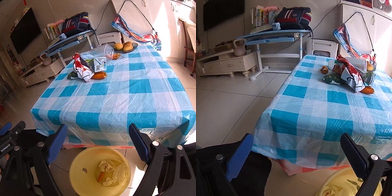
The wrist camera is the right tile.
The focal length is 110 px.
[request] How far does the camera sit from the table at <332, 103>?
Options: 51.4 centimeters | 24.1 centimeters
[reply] 24.1 centimeters
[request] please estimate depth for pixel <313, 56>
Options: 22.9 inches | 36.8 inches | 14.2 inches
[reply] 22.9 inches
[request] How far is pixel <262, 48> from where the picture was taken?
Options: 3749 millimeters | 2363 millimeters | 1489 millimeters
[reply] 1489 millimeters
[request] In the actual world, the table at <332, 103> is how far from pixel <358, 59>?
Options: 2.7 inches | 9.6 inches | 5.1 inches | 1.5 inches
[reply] 9.6 inches
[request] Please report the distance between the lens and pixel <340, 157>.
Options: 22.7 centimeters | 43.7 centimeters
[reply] 22.7 centimeters
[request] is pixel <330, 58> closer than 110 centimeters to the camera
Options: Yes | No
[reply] Yes
